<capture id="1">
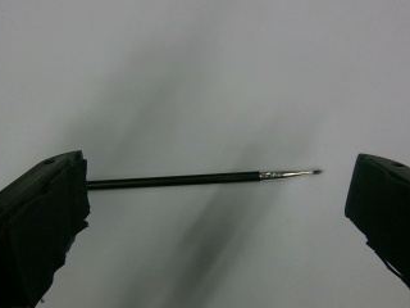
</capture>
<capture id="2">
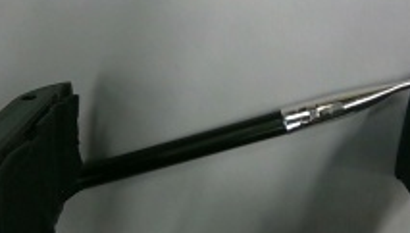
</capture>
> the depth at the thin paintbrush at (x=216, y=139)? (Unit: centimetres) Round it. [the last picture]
I'd say 10 centimetres.
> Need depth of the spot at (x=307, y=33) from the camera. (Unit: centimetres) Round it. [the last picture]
It's roughly 10 centimetres from the lens.
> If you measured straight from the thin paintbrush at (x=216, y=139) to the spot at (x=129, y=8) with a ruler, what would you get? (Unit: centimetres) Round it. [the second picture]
Roughly 4 centimetres.
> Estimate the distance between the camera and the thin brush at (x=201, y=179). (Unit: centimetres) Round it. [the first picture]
Roughly 17 centimetres from the viewpoint.
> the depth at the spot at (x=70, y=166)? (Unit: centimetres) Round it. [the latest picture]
That's 9 centimetres.
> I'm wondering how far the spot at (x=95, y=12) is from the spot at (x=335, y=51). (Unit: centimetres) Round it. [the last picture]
I'd say 6 centimetres.
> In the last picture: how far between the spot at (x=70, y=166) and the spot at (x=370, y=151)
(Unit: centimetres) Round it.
My estimate is 7 centimetres.
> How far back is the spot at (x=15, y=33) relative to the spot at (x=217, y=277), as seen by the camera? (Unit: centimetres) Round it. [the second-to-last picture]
Close to 3 centimetres.
